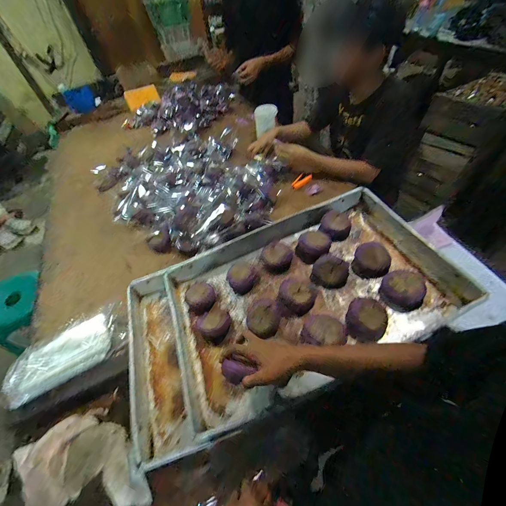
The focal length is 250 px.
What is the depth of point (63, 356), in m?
0.60
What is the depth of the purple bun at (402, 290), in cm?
57.2
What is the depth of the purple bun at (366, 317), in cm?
54.8
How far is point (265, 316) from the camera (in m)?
0.59
